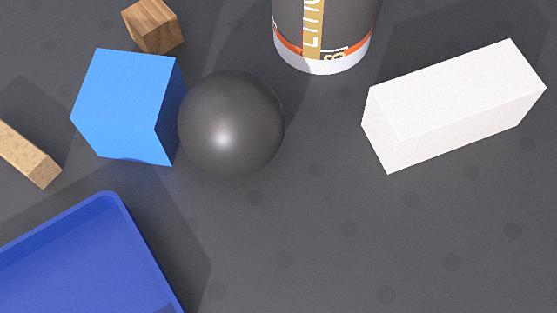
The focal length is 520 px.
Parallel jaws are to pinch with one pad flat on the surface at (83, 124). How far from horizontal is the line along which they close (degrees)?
0

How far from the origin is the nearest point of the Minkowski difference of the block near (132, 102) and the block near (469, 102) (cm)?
10.3

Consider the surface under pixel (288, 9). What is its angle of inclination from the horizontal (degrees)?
90

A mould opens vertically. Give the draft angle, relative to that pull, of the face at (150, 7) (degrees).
90

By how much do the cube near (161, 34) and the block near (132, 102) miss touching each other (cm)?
2.6

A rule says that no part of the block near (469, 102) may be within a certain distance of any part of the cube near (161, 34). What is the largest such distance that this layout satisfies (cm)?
12.7

